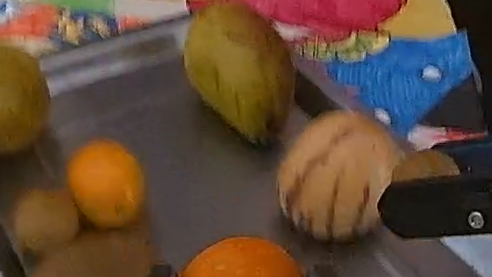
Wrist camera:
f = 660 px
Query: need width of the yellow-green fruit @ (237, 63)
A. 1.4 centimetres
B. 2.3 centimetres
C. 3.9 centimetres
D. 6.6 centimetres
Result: D. 6.6 centimetres
